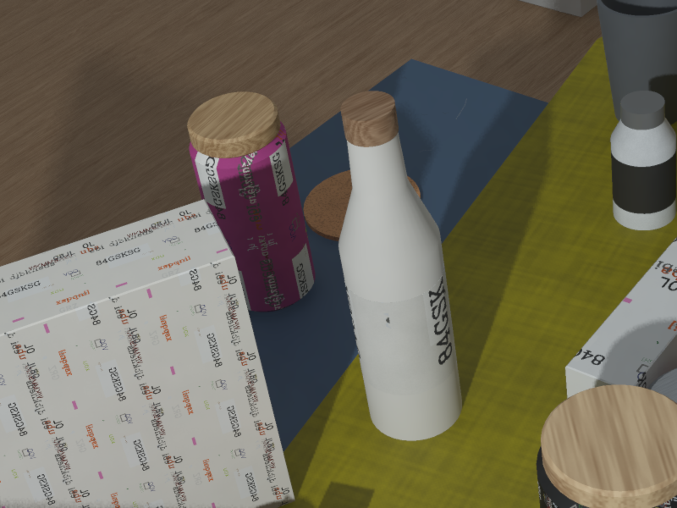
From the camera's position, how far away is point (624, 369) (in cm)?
84.9

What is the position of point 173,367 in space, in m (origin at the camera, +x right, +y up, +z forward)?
(-0.090, -0.062, 0.771)

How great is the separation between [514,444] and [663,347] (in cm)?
10.9

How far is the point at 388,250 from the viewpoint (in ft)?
2.620

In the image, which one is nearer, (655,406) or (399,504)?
(655,406)

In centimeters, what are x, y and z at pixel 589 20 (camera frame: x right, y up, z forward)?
(48.2, 44.8, 271.1)

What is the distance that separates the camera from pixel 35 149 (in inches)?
104.10

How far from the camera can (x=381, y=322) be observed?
2.718 feet

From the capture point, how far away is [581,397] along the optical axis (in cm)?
73.1

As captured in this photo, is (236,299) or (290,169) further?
(290,169)

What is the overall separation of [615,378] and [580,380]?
24mm

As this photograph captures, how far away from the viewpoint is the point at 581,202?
105.3 cm

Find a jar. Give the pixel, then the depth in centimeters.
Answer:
(253, 196), 93.8 centimeters

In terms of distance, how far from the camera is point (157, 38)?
291.3 cm

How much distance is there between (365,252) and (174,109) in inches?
75.84

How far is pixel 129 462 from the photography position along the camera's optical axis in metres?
0.798

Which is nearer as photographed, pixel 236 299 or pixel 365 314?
pixel 236 299

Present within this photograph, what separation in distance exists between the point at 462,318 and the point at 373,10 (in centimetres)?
197.4
